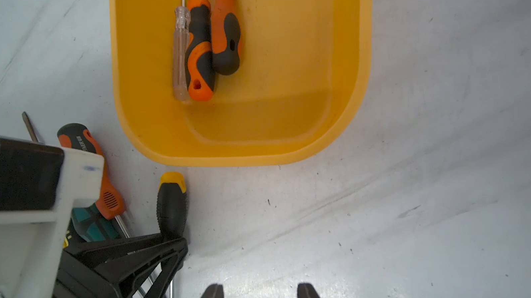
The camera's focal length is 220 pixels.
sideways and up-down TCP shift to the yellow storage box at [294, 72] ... Right by 1.0 inches / up by 2.8 inches
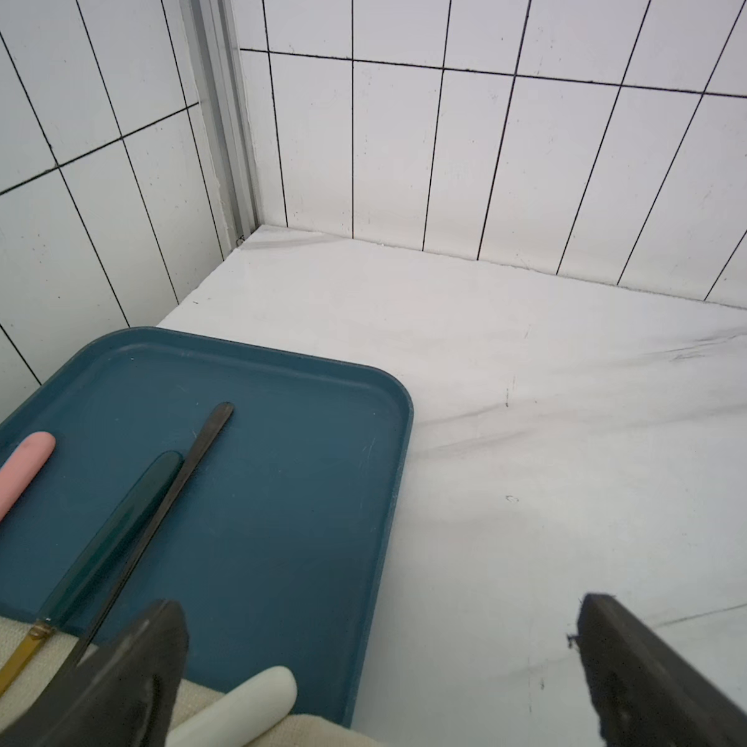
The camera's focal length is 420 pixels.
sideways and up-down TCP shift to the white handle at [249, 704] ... Left by 1.7 inches / down by 3.6 inches
